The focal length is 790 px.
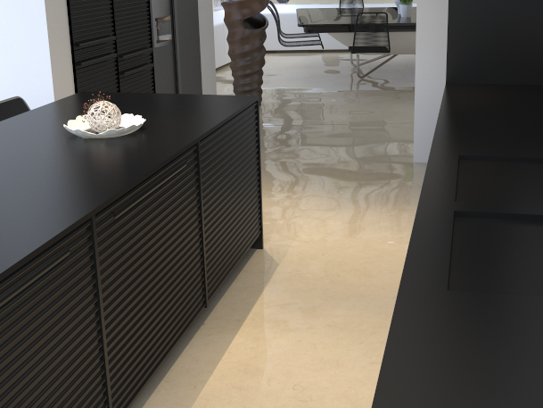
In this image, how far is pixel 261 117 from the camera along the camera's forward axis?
7.77 metres

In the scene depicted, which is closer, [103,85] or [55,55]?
[55,55]

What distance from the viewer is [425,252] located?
2001 mm

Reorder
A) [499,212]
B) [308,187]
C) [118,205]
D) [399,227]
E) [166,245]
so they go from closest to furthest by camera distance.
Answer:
[499,212] → [118,205] → [166,245] → [399,227] → [308,187]

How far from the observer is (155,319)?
2.95 metres

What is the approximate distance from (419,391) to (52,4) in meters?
4.12

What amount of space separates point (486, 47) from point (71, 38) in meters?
2.60

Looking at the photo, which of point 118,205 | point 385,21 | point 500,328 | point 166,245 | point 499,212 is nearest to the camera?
point 500,328

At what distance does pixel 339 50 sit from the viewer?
12.6 m

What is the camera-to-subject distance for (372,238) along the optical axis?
4.50 meters

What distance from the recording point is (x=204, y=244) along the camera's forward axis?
3.43m

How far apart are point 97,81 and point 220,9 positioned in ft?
21.6

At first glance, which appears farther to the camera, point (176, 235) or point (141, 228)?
point (176, 235)

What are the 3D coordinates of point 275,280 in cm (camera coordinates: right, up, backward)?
(2, -38, -399)

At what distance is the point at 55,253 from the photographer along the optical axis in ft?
7.31

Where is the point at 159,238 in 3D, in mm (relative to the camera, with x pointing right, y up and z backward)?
(-411, -126, -2948)

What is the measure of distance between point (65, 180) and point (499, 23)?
264 centimetres

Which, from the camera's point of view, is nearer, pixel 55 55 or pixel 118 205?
pixel 118 205

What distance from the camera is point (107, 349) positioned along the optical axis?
257cm

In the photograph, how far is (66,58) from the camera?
5.06 metres

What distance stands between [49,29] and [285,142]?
247 cm

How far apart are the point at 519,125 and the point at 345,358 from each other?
4.06 feet

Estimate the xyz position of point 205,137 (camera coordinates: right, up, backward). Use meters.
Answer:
(-0.28, 0.29, -3.40)
